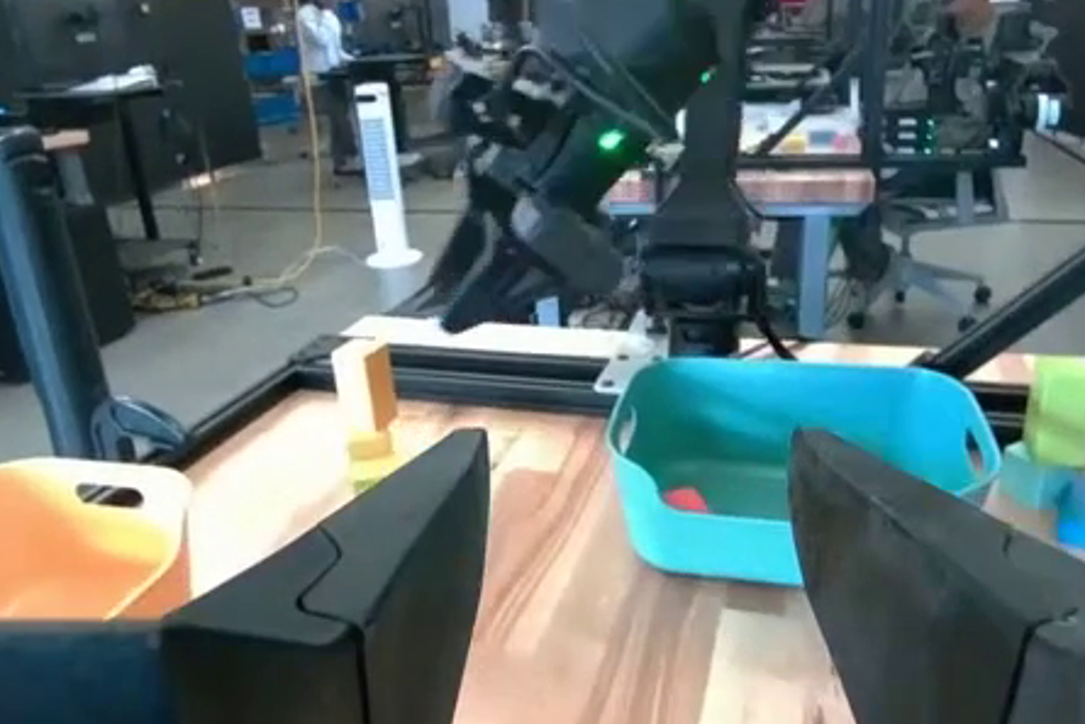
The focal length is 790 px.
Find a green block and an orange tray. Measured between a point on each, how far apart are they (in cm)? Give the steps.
Green block: at (1066, 388), depth ≈ 46.6 cm
Orange tray: at (3, 552), depth ≈ 44.6 cm
Offset in the image plane ≈ 62.5 cm
Depth offset = 46.6 - 44.6 = 2.0 cm
Straight-line distance = √(offset in the image plane² + depth offset²) = √(62.5² + 2.0²) = 62.5 cm
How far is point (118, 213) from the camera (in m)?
4.083
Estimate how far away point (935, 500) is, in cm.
8.2
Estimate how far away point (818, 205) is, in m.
1.520
